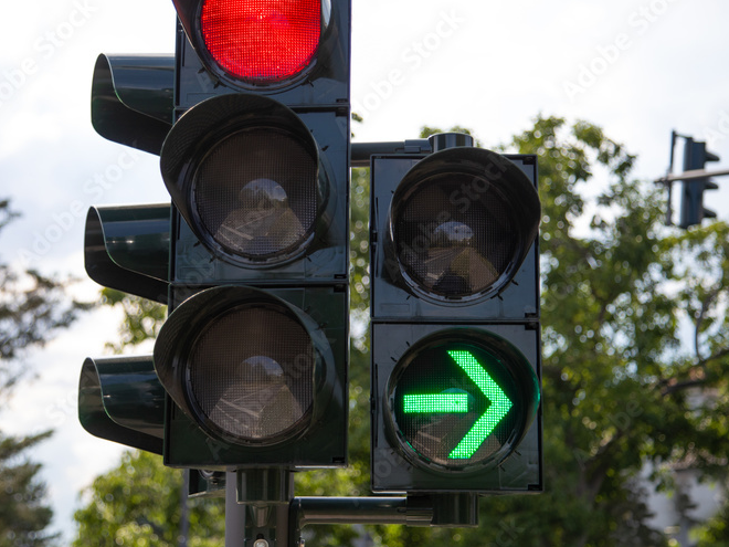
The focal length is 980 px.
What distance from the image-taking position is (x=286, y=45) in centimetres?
256

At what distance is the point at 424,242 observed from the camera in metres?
2.53

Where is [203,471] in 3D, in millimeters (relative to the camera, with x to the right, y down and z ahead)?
(-445, 547, 2697)

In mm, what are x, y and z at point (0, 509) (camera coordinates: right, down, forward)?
(-9277, 6027, 24650)

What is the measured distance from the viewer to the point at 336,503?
109 inches

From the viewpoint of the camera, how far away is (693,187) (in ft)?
31.2

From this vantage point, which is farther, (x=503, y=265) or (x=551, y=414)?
(x=551, y=414)

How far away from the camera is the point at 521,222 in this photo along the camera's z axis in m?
2.50

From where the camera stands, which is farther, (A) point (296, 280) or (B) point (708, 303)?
(B) point (708, 303)

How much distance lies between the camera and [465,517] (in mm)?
2529

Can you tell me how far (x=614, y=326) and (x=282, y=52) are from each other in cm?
1721

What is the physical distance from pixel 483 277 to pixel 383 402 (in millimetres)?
407

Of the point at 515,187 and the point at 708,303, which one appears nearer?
the point at 515,187

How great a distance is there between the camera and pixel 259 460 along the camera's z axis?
2.32m

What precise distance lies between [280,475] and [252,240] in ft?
1.91

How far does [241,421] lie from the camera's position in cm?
235

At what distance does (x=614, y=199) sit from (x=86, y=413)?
1769 cm

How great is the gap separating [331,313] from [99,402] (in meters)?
0.73

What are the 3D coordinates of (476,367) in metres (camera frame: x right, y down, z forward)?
(0.28, 0.23, 2.45)

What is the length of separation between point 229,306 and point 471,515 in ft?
2.73

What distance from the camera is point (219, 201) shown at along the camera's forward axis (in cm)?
248
